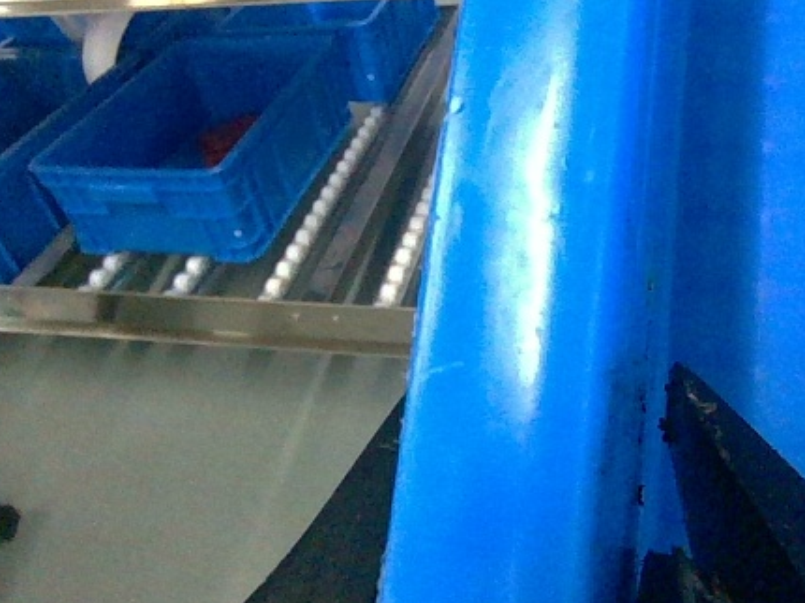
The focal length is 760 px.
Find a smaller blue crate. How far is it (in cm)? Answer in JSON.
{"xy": [184, 199], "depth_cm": 101.3}
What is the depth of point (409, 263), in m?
1.035
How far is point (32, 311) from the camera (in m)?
1.064
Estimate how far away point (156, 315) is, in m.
1.031
